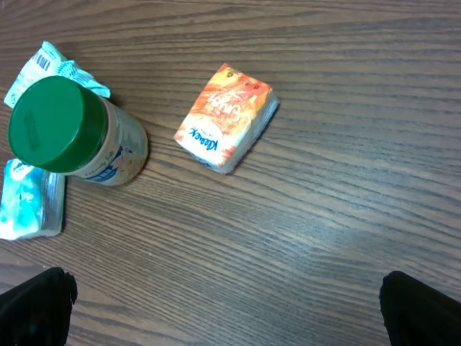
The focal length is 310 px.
Measured along the approach axis, the fingertips are short of the jar located at 75,137 by 12.2 centimetres.
To line the gripper up with the jar located at 75,137, it needs to move 10.5 centimetres left.
